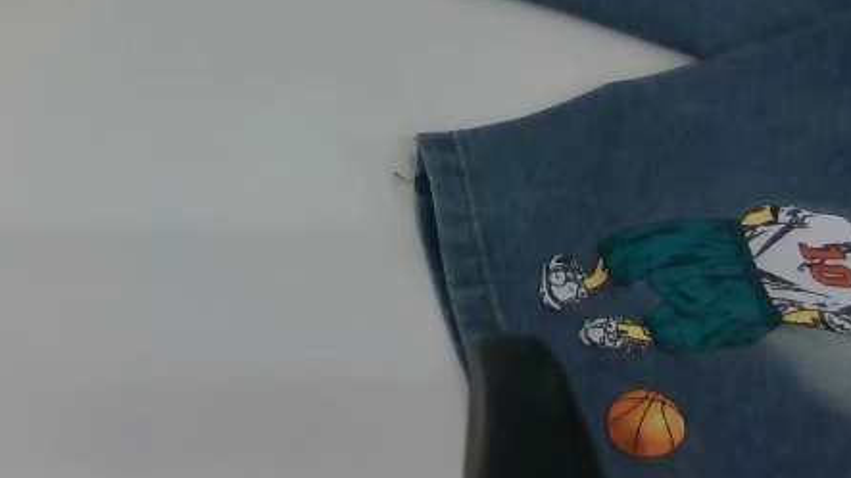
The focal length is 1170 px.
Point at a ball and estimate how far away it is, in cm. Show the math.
Location: (650, 423)
Endpoints: (607, 423), (684, 423)
Apparent span = 684 - 607 = 77 px
True span ≈ 2.8 cm
Depth = focal length × true span / apparent span = 1170 × 2.8 / 77 = 42.5 cm
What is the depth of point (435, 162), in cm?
51.2
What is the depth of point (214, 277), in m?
0.493
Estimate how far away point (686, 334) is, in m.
0.464
